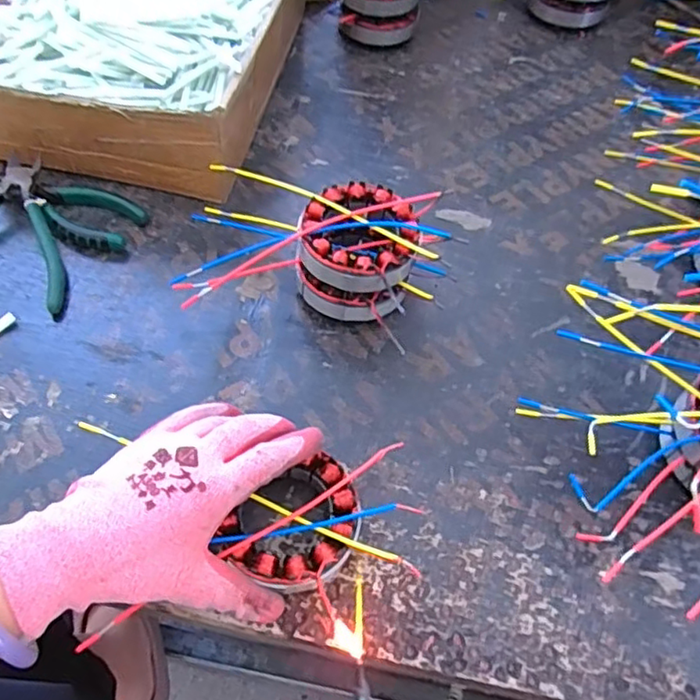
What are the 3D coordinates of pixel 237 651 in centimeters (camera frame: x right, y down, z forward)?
(-13.1, 35.0, 70.1)

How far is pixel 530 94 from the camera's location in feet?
2.156

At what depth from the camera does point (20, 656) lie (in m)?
0.276

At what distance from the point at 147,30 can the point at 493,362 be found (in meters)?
0.372

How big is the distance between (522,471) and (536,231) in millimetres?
228

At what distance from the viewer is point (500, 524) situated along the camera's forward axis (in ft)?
1.302

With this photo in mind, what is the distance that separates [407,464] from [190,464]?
0.515ft

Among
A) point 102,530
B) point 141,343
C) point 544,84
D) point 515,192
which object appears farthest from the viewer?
point 544,84

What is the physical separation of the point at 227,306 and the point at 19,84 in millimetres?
238

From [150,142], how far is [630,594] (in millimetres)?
460

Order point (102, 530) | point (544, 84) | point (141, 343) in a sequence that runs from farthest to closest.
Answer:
point (544, 84) > point (141, 343) > point (102, 530)

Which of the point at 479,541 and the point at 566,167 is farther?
the point at 566,167

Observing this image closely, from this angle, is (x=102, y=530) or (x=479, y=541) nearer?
(x=102, y=530)

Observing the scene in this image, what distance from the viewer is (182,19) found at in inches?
20.07

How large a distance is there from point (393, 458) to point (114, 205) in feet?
1.013

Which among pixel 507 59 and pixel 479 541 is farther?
pixel 507 59

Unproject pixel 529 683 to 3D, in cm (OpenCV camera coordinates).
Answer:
(9.8, 18.5, 34.6)

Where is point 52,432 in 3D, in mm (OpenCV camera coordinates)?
(-199, 55, 398)

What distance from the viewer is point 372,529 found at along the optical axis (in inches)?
15.24

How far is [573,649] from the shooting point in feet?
1.177

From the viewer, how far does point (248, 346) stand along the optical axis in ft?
1.481

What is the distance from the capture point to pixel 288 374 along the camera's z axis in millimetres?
444

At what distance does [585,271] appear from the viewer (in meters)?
0.525
